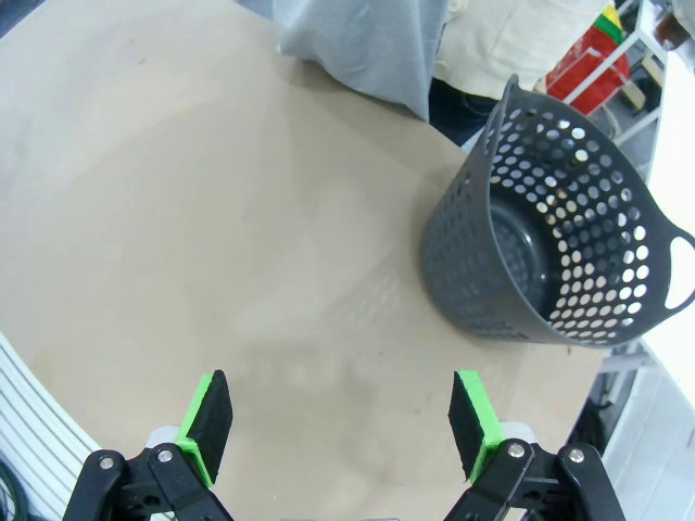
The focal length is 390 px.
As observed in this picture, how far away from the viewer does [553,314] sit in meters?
0.458

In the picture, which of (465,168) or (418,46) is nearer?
(465,168)

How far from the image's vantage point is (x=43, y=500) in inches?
12.16

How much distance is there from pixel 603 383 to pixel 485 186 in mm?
1622

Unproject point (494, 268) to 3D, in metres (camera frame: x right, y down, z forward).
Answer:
(0.111, -0.002, 0.284)

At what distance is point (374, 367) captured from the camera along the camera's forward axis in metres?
0.428

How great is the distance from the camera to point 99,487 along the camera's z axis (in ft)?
0.248

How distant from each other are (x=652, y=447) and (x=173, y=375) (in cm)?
167.2

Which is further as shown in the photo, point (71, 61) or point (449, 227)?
point (71, 61)

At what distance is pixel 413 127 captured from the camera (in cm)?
51.4

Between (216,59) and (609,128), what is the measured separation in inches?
91.10

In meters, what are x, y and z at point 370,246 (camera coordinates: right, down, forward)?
(0.027, -0.028, 0.460)

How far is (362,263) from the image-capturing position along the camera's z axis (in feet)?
1.487

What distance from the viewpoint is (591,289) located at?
0.406 meters

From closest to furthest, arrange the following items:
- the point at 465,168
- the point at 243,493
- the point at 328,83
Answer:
1. the point at 465,168
2. the point at 243,493
3. the point at 328,83

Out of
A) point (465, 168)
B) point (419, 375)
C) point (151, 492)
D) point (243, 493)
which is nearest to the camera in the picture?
point (151, 492)

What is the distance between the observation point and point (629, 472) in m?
1.113

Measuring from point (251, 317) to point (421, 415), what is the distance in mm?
221

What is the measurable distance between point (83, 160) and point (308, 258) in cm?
32.9

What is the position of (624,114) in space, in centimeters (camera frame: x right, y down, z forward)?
(183.2, -103.6, 199.2)

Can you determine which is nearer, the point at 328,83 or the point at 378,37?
the point at 378,37

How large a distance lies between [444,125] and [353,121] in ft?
0.845

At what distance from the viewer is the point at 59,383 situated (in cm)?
35.2
